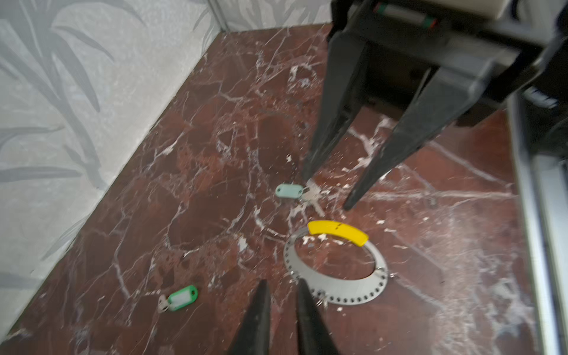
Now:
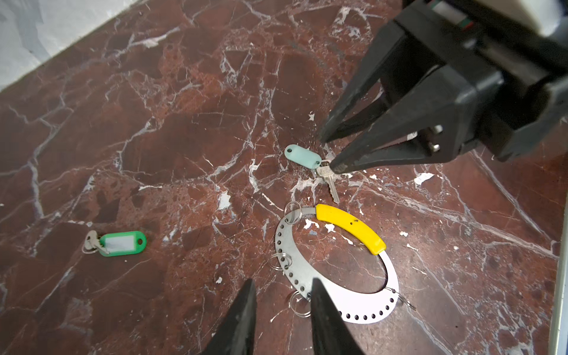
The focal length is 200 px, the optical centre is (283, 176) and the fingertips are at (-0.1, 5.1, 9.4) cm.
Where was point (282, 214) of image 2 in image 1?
[285, 239]
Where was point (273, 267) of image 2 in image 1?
[288, 281]
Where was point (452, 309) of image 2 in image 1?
[434, 269]
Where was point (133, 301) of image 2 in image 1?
[198, 337]
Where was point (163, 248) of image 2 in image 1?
[209, 292]
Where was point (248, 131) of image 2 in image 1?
[247, 187]
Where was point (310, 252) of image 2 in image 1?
[312, 261]
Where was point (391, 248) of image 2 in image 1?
[373, 236]
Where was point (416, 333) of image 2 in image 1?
[410, 298]
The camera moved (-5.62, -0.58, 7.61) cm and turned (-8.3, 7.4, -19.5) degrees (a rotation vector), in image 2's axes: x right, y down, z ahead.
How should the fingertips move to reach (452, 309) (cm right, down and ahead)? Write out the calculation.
In image 1: (434, 269)
Lens distortion: small
With the camera's turn undone = (434, 269) rotated by (8.3, -7.4, 19.5) degrees = (360, 265)
Parallax in x = 360 - 452 = -92 px
Pixels from centre = 360 - 283 = 77 px
Depth = (focal length · move right - pixels from centre · move ahead) / parallax = (200 · (-5.62) - 77 · 7.61) / (-92) = (-1124 - 585.97) / (-92) = -1709.97 / (-92) = 18.6 cm
Right of the camera ≈ 15.8 cm
Down from the camera ≈ 11.6 cm
Offset = (right, down, depth) - fingertips = (15.8, 11.6, 18.6) - (-0.1, 5.1, 9.4) = (15.9, 6.5, 9.2) cm
Between the fingers? no
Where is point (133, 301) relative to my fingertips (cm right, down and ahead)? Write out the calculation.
In image 1: (198, 337)
Lens distortion: small, but non-square pixels can throw off triangulation
Depth by eye ≈ 19.5 cm
Right of the camera ≈ -14.7 cm
Down from the camera ≈ 11.5 cm
Offset = (right, down, depth) - fingertips = (-14.7, 11.5, 19.5) - (-0.1, 5.1, 9.4) = (-14.6, 6.4, 10.1) cm
Between the fingers? no
